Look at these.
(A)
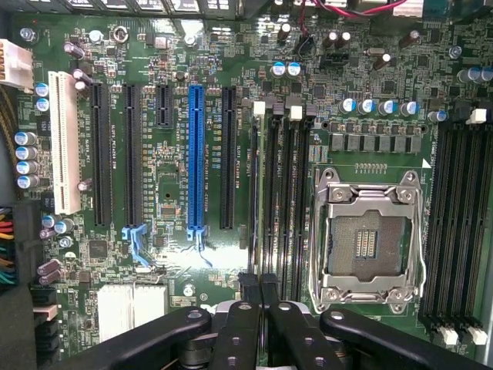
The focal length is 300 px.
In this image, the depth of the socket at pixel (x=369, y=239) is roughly 20.8 centimetres.
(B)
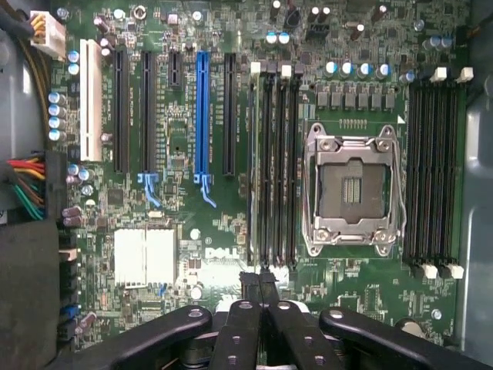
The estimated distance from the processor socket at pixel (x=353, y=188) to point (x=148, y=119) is 16.5 centimetres.
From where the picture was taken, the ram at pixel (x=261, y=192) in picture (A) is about 20.3 centimetres away.
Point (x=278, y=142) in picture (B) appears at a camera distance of 23.4 centimetres.
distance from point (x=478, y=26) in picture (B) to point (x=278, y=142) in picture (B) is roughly 16.6 centimetres
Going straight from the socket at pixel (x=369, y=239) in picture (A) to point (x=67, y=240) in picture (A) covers 20.5 centimetres.
